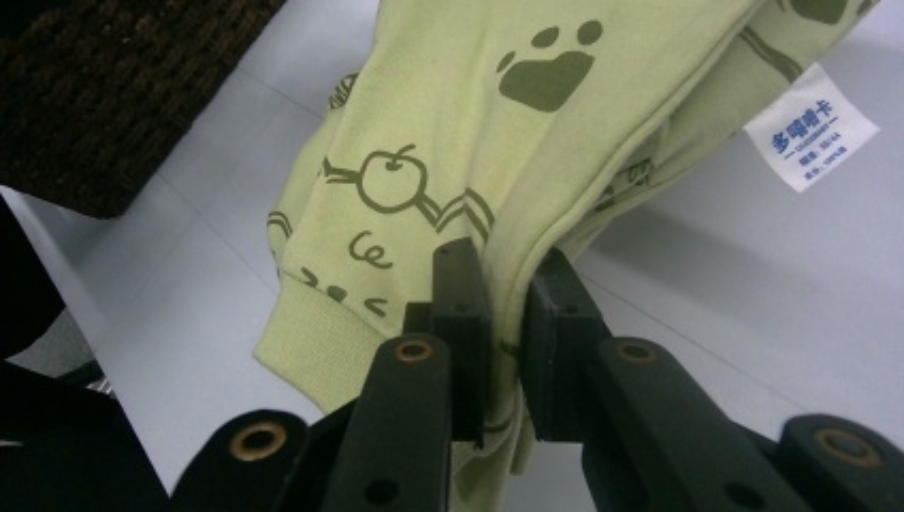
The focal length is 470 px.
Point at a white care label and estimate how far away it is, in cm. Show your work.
Location: (811, 126)
Opposite edges: (770, 167), (846, 98)
Apparent size = √((846 - 770)² + (167 - 98)²) = 103 px
True size ≈ 3.7 cm
Distance from the camera = focal length · true size / apparent size = 470 · 3.7 / 103 = 16.9 cm
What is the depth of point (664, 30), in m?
0.09
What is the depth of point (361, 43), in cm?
28.2
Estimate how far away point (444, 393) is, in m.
0.06
